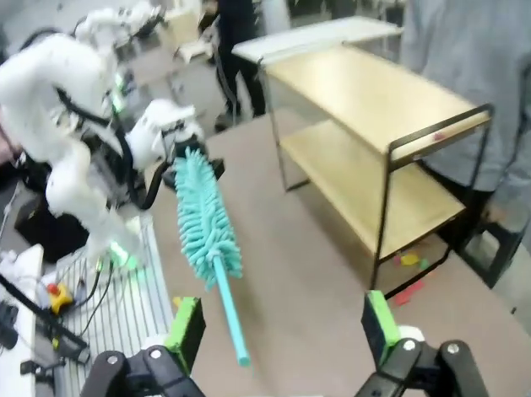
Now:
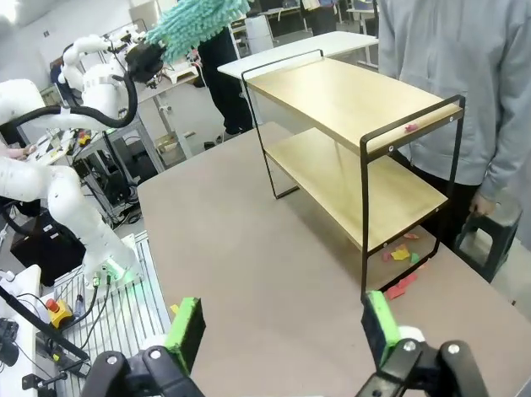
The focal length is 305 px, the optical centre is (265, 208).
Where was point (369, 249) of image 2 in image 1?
[381, 256]
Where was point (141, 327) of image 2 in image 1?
[142, 316]
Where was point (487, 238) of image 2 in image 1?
[493, 241]
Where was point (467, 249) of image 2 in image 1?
[472, 250]
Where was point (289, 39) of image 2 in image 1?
[307, 21]
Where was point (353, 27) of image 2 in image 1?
[372, 13]
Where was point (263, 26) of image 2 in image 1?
[282, 7]
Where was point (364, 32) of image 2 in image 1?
[384, 19]
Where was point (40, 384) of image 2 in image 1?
[38, 370]
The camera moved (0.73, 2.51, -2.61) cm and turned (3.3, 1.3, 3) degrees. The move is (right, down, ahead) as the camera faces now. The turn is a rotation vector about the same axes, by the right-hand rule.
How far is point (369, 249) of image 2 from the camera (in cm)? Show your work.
Match in image 1: (381, 256)
Lens distortion: too large to triangulate
Depth ≈ 45.8 cm
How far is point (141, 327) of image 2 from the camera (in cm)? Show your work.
Match in image 1: (142, 316)
Lens distortion: too large to triangulate
Depth ≈ 78.6 cm
